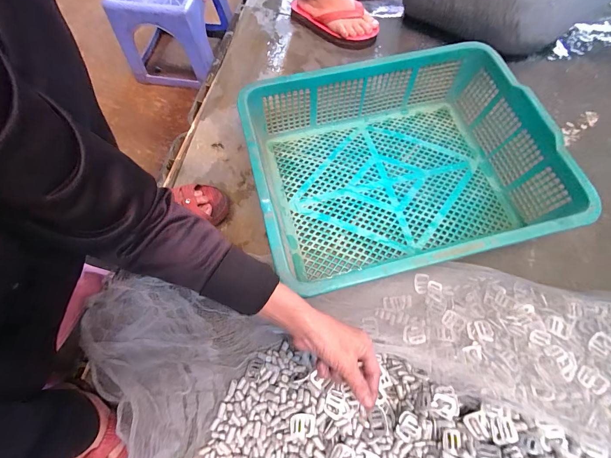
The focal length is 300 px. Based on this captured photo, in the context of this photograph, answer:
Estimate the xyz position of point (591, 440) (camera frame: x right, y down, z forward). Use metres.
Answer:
(0.329, 0.242, 0.345)

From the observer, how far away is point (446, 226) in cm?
53.9

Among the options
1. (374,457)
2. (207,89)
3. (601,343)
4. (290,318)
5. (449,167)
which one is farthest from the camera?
(207,89)

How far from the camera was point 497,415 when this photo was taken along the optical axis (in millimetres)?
356

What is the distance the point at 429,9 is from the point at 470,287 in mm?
679

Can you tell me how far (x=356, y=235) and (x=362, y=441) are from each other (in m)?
0.301

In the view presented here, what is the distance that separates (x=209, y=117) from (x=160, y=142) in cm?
23.1

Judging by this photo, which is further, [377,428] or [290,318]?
[377,428]

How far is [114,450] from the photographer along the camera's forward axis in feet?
1.257

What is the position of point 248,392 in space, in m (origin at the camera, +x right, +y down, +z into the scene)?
(-0.082, 0.237, 0.430)

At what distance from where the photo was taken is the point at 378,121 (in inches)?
24.82

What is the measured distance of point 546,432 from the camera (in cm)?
34.5

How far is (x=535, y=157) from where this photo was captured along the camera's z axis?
1.655ft

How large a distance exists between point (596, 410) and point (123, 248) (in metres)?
0.587

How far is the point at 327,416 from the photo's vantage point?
0.410 meters

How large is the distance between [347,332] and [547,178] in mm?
434

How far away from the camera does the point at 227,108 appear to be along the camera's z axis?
0.642 m

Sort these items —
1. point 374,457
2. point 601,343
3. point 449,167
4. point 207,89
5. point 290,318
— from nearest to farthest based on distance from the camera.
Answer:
point 290,318 → point 374,457 → point 601,343 → point 449,167 → point 207,89

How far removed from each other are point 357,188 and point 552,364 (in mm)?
384

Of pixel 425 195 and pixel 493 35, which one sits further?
pixel 493 35

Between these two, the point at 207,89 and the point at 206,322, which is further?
the point at 207,89

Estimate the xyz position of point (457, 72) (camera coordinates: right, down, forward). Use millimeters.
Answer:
(310, -318, 599)

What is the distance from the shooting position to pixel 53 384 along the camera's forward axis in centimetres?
39.7
